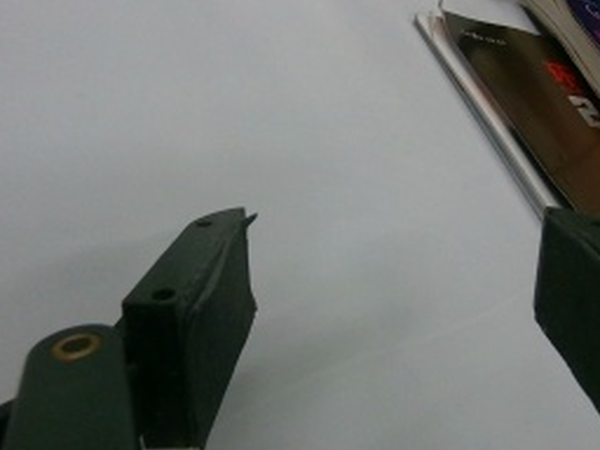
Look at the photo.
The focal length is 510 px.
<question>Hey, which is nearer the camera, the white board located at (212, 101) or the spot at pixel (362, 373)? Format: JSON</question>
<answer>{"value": "spot at pixel (362, 373)"}</answer>
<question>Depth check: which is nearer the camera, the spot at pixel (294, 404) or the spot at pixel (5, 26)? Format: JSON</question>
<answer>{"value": "spot at pixel (294, 404)"}</answer>
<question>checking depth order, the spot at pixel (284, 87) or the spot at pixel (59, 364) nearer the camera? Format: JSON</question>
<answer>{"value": "spot at pixel (59, 364)"}</answer>
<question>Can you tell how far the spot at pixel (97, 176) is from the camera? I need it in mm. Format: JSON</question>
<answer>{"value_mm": 137}</answer>
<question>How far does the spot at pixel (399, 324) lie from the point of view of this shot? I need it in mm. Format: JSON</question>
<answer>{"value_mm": 141}</answer>
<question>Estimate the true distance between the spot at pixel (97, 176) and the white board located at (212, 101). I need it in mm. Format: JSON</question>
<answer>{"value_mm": 46}</answer>
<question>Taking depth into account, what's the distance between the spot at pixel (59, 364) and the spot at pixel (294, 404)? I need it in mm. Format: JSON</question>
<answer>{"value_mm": 66}</answer>
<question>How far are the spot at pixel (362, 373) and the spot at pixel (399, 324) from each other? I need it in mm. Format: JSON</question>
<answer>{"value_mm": 19}</answer>
